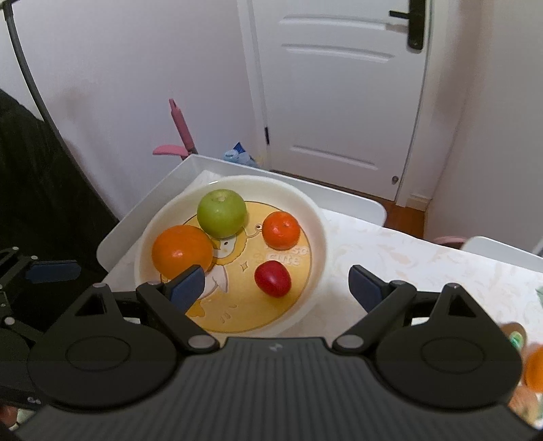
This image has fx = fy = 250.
**Question:** Which of these is tinier in real life, the red tomato at (272, 277) or the large apple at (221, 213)?
**Answer:** red tomato

**Question:** Direction check: does moving the orange at (180, 247) to the red tomato at (272, 277) mean going left or right in the image?
**Answer:** right

**Question:** From the red tomato at (272, 277) to the large apple at (221, 213): what is the 3D move in camera-relative left/right, up/down and forward/back? Measure in mm. Roughly is fine. Count right and up and forward as positive.
**Answer:** -51, +56, +34

